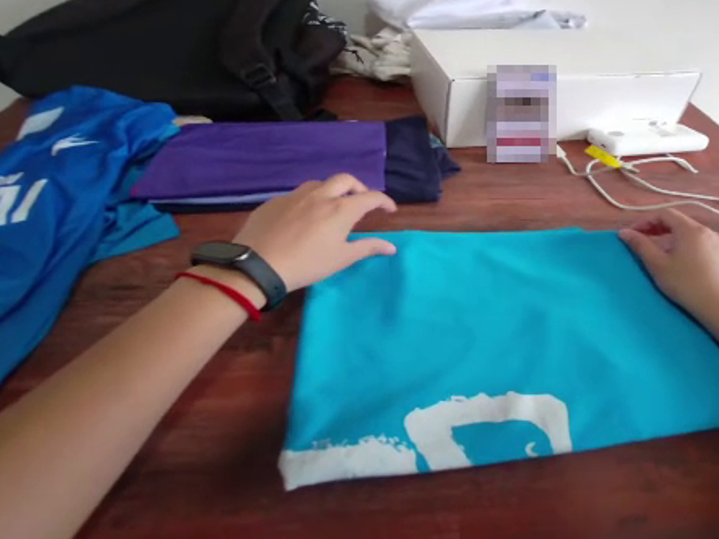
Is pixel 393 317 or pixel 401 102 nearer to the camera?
pixel 393 317

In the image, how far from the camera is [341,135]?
0.57 meters

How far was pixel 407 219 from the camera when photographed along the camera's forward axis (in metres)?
0.51

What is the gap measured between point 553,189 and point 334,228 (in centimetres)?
28.6

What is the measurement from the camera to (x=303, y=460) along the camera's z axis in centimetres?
35.3

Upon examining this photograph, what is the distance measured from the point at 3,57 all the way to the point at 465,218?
62.6cm

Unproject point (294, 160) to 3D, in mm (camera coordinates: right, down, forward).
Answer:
(-69, -151, 537)

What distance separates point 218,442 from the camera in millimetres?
392

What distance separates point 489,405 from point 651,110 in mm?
520

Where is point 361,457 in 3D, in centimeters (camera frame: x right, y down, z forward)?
(0.7, 13.8, 35.0)

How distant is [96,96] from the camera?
1.984ft

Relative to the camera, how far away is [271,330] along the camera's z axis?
440 mm

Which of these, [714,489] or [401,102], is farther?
[401,102]

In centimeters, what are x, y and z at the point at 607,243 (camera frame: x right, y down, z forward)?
(22.9, -2.6, 44.3)

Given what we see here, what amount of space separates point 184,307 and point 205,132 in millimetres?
348

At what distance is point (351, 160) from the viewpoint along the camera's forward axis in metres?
0.55

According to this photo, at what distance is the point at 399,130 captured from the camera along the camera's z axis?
59.0 cm

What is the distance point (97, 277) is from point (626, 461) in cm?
44.7

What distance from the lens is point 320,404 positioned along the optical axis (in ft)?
1.25

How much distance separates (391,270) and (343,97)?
475 millimetres

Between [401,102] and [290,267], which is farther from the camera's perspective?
[401,102]
